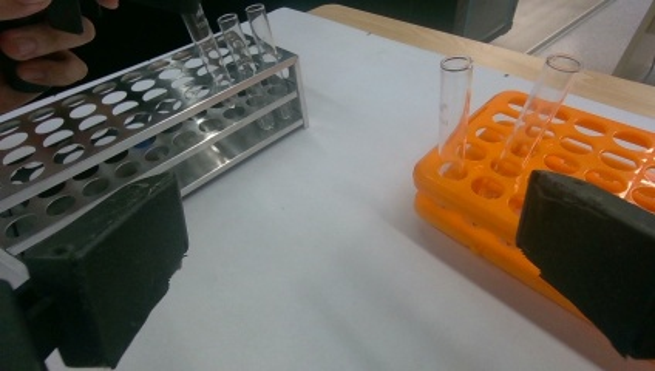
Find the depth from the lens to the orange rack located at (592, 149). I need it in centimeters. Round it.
About 20 centimeters
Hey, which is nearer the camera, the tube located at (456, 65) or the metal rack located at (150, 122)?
The tube
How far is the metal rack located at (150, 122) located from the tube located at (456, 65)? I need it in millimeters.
About 196 millimeters
